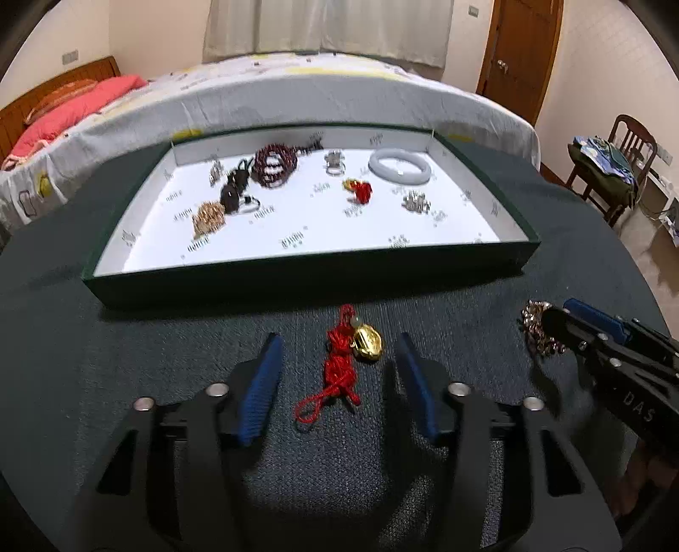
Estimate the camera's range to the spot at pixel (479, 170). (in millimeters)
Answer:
218 mm
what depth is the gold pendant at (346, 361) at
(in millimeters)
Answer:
120 mm
